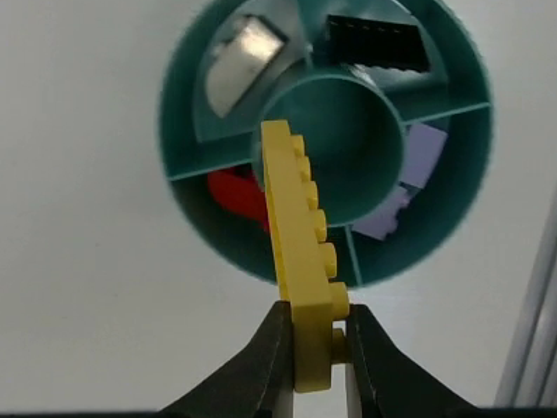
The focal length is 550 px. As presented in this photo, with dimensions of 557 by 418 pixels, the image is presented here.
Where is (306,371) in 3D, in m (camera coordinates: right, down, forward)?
(0.007, 0.038, 0.129)

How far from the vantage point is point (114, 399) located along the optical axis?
0.408m

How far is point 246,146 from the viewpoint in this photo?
0.270 metres

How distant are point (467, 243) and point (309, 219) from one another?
9.52 inches

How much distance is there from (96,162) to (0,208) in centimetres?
7.1

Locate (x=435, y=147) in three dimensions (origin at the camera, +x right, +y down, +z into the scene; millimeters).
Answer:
(80, -31, 275)

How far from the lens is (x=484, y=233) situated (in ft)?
1.161

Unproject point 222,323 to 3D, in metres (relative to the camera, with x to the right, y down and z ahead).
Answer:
(-0.038, 0.079, 0.384)

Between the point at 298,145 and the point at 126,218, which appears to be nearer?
the point at 298,145

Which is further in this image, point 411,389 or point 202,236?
point 202,236

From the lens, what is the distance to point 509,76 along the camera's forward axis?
1.055ft

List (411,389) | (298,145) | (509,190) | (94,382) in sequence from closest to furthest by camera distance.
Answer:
(411,389)
(298,145)
(509,190)
(94,382)

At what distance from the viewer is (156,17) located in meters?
0.322

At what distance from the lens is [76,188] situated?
357mm

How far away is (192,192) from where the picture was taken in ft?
0.897

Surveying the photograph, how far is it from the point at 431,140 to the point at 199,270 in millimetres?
178

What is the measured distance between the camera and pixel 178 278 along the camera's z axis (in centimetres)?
37.4

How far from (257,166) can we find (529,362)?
301 mm

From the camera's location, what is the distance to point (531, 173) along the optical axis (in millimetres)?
339

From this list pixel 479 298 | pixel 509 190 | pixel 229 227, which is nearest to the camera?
pixel 229 227

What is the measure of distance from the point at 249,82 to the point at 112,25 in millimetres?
105

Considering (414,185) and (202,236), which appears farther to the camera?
(414,185)

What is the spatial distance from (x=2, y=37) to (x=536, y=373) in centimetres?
43.9
